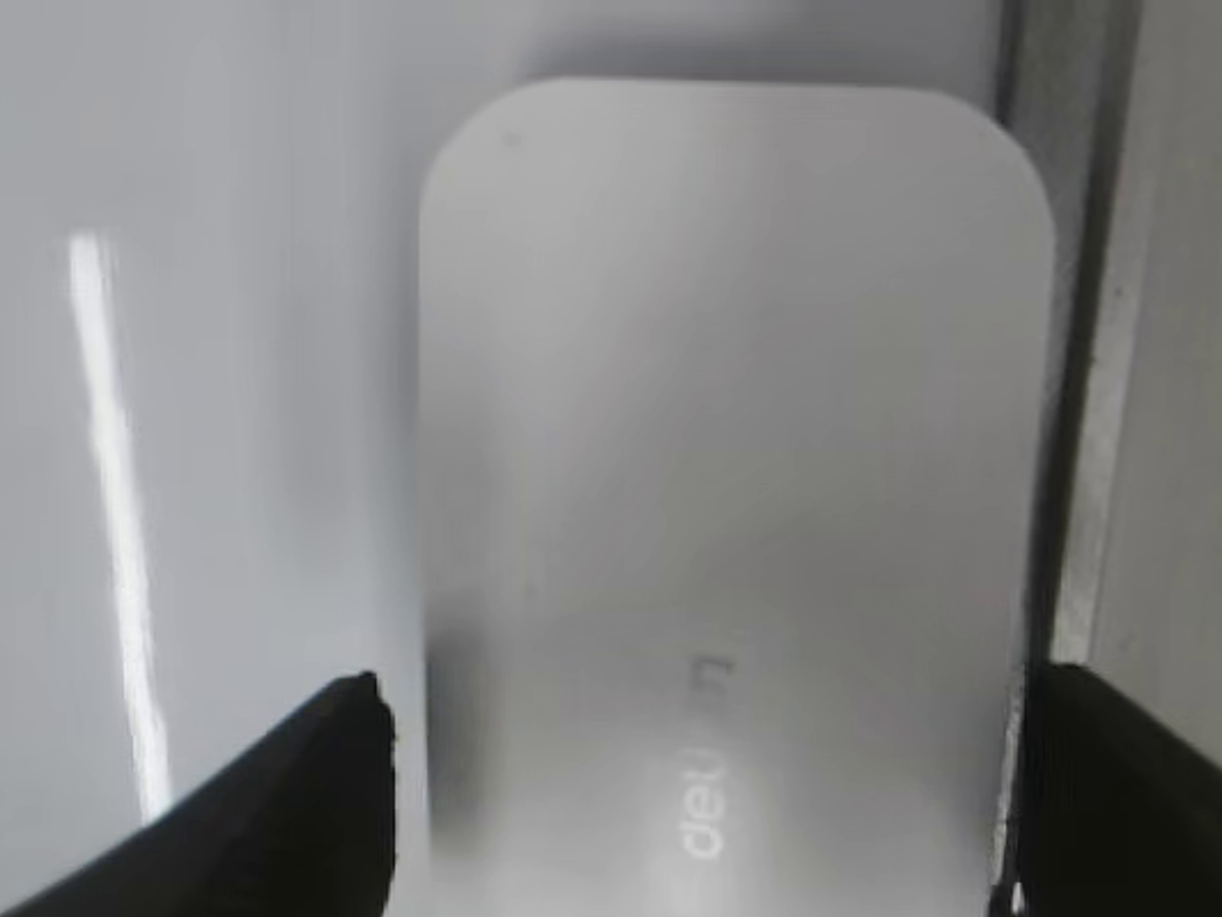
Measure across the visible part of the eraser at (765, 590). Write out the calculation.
True size ≈ 6.5 cm
Endpoints: (426, 590), (1025, 590)
Size in the image = 1025 − 426 = 599 px
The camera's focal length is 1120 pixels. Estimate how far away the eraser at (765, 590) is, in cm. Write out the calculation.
Depth = focal length × true size ÷ size in the image = 1120 × 6.5 ÷ 599 = 12.2 cm
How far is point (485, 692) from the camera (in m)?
0.12
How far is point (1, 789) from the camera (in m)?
0.17
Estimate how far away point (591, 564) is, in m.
0.12
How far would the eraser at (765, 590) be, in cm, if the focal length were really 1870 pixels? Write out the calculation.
Depth = focal length × true size ÷ size in the image = 1870 × 6.5 ÷ 599 = 20.3 cm
